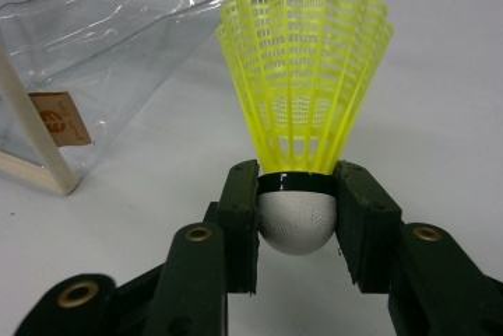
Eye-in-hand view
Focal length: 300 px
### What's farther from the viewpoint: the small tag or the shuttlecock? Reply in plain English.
Between the small tag and the shuttlecock, the more distant from the lens is the small tag.

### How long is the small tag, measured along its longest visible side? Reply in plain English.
The length of the small tag is about 3 centimetres.

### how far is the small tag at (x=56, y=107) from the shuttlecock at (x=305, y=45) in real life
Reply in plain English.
The 3D distance between the shuttlecock at (x=305, y=45) and the small tag at (x=56, y=107) comes to 14 centimetres.

